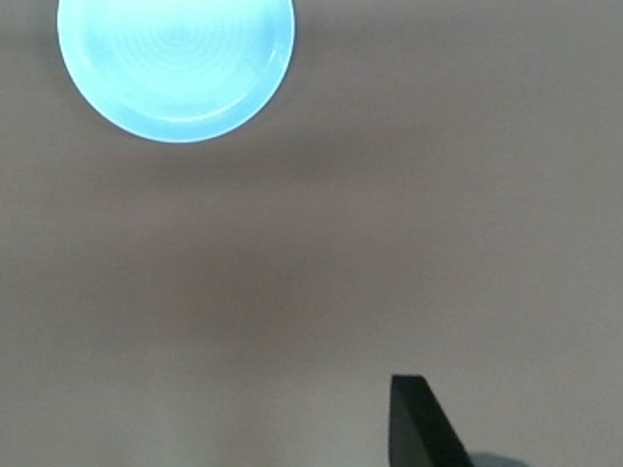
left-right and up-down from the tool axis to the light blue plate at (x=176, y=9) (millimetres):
left: 40; up: 125
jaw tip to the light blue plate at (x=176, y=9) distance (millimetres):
414
